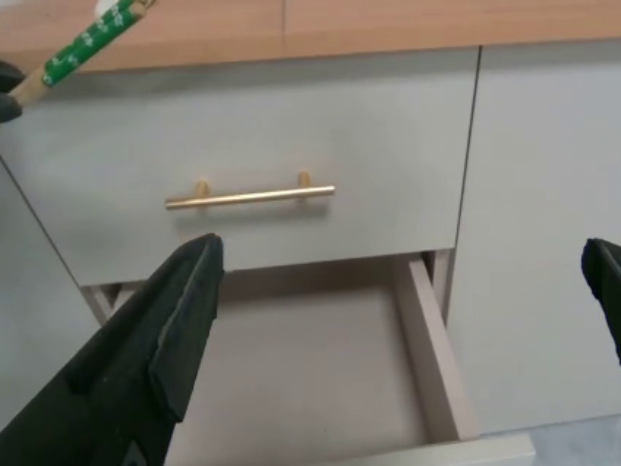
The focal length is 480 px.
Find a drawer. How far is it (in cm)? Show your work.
Position in the image: (355, 119)
Opposite edges: (21, 185), (465, 151)
Size in pixels = √((465 − 21)² + (185 − 151)²) = 445 px
Physical size ≈ 37.7 cm
Distance = focal length × physical size / size in pixels = 480 × 37.7 / 445 = 40.7 cm
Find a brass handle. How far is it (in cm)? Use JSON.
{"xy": [202, 200], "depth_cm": 40.2}
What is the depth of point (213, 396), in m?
0.563
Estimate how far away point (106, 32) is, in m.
0.199
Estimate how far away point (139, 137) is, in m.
0.376
